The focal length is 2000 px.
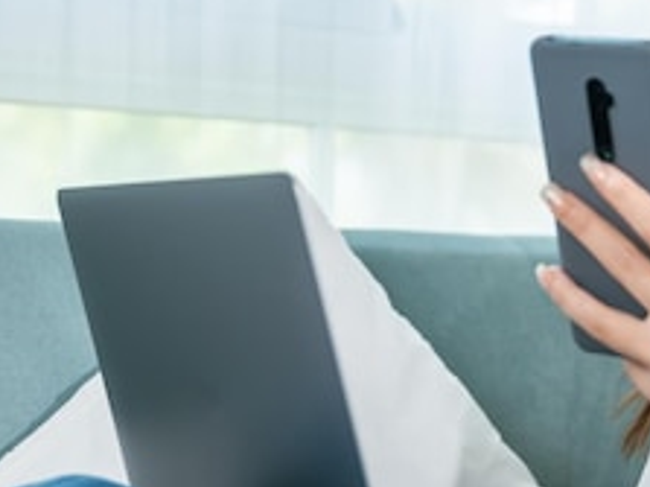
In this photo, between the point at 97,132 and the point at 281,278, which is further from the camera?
the point at 97,132

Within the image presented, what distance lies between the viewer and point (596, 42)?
3.51 ft

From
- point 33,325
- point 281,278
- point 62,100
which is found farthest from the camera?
point 62,100

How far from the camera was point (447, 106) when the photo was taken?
2.53m

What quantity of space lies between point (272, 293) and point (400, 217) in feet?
4.78

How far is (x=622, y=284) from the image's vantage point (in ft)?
3.20

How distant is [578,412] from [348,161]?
606 millimetres

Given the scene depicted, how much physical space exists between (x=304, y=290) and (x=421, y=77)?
4.90 ft

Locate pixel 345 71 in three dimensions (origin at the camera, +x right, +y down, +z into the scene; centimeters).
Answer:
(3, -21, 247)

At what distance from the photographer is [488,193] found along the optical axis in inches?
102

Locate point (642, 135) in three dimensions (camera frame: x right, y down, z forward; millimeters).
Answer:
(171, -58, 1069)

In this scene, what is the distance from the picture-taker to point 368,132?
2.50 metres

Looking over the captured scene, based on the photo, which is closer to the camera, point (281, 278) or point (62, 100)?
point (281, 278)

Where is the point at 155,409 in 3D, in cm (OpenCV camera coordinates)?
(-11, 11, 132)

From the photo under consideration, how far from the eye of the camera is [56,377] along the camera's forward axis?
1823 millimetres

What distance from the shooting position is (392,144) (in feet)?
8.25

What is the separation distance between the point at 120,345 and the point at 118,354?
0.01 m

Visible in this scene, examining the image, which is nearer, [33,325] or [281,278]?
[281,278]

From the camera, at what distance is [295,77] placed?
2431 mm

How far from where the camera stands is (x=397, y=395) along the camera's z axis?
1.79 metres

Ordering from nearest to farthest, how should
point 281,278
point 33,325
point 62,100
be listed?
1. point 281,278
2. point 33,325
3. point 62,100

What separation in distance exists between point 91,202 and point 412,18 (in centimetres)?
125

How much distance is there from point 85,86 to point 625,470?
30.2 inches
